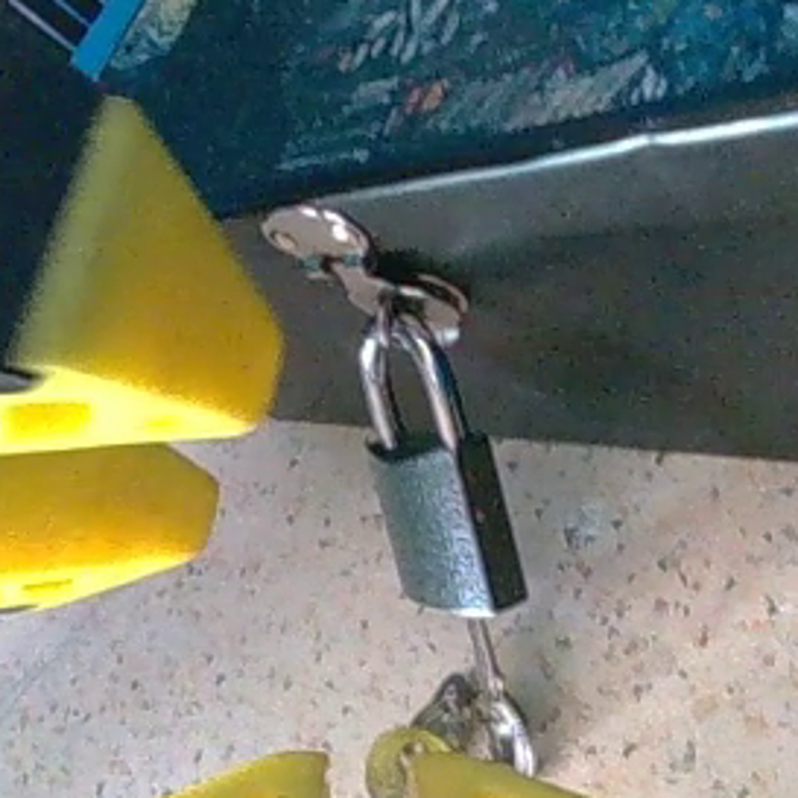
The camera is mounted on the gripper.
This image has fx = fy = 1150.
The estimate for the length of the small grey padlock is five centimetres.
